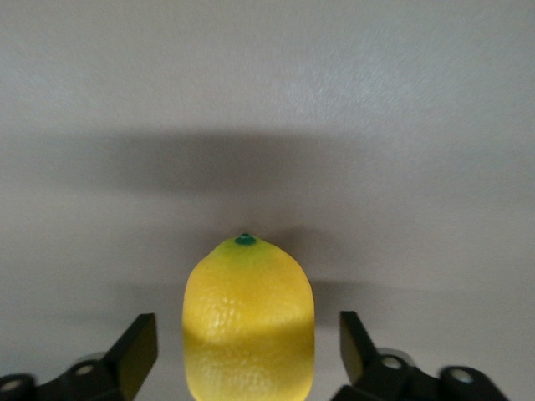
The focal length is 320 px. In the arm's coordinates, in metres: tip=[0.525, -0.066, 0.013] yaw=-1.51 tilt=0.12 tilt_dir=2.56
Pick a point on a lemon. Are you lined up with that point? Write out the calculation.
Lemon: at (248, 322)
Spot straight below the gripper: (248, 319)
Error right in the image: about 0.007 m
Error up in the image: about 0.026 m
Image right, in the arm's axes = (cos(yaw), sin(yaw)) = (cos(-1.51), sin(-1.51)) = (0.061, -0.998)
Image up, in the arm's axes = (-sin(yaw), cos(yaw)) = (0.998, 0.061)
Move = error right * image right + error up * image up = 0.007 * (0.061, -0.998) + 0.026 * (0.998, 0.061) = (0.026, -0.005) m
New position = tip + move = (0.525, -0.066) + (0.026, -0.005) = (0.551, -0.071) m
Length of the move = sqrt(0.026^2 + (-0.005)^2) = 0.026 m
Lined up (within 0.02 m)? 0.026 >= 0.02, so no
